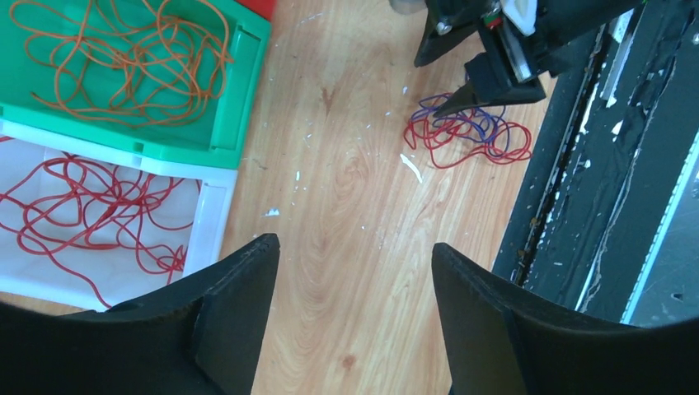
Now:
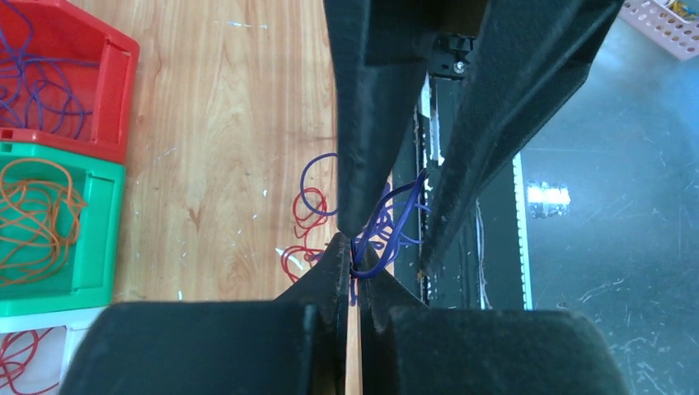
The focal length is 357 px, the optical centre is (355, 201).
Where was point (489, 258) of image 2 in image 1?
[619, 226]
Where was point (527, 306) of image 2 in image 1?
[637, 286]
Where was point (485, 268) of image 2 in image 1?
[611, 235]
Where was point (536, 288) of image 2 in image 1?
[656, 271]
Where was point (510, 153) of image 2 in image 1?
moved
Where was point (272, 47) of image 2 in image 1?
out of view
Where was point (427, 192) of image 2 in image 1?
[580, 135]
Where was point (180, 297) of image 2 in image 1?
[298, 178]
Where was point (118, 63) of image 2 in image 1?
out of view
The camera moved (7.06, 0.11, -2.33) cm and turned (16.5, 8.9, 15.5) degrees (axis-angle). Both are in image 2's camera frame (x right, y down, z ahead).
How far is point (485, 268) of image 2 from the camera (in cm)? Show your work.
In image 1: (611, 235)
Lens distortion: small
Corrected for the turn = (611, 235) rotated by (-16.5, -8.9, -15.5) degrees = (557, 274)
Shift in x = 557 - 485 = 72 px
Pixels from centre = 557 - 355 = 202 px
Depth = (focal length * move right - pixels from centre * move ahead) / shift = (357 * 7.06 - 202 * (-2.33)) / 72 = (2520.42 - (-470.66)) / 72 = 2991.08 / 72 = 41.5 cm
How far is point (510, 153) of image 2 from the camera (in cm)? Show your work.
In image 1: it moved, so can't triangulate
Depth ≈ 10.2 cm
